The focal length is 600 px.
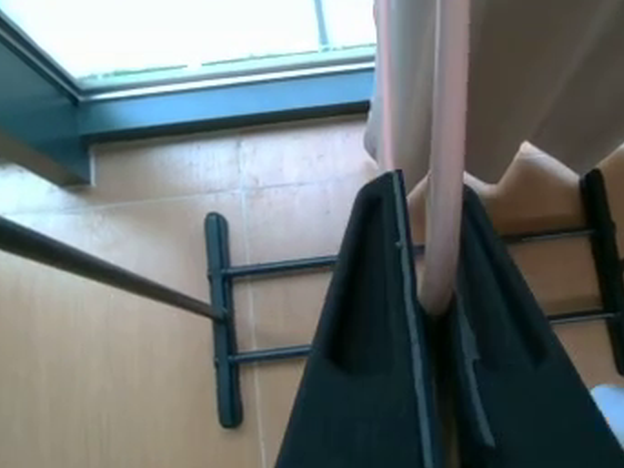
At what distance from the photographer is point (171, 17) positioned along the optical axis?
1060mm

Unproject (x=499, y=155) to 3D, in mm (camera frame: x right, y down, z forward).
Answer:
(333, -139, 1020)

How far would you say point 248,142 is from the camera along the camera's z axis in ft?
4.037

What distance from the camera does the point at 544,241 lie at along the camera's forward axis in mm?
1122

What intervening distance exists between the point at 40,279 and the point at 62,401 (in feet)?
0.785

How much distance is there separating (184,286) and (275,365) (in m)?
0.231

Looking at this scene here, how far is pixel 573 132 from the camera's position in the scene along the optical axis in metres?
0.985

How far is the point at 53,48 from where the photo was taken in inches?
44.70

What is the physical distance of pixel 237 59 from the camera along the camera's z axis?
3.907ft

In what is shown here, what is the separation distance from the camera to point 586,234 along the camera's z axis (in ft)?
3.647

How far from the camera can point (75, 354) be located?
3.818ft

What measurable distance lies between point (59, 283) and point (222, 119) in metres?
0.448

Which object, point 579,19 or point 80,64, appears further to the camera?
point 80,64

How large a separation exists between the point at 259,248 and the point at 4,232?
74.7 cm

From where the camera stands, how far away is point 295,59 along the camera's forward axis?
1.181m

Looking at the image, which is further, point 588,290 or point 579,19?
point 588,290

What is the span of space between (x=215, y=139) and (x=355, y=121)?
0.288 meters

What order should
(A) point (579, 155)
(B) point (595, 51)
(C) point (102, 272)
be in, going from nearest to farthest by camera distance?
(C) point (102, 272), (B) point (595, 51), (A) point (579, 155)

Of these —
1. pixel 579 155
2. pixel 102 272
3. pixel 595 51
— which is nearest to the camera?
pixel 102 272

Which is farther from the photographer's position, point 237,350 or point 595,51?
point 237,350

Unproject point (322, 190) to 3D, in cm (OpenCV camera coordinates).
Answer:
(2.7, -8.8, 119.1)

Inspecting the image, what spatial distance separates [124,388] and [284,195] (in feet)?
1.526

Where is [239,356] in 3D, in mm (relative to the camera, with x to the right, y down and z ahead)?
(-128, 222, 1118)
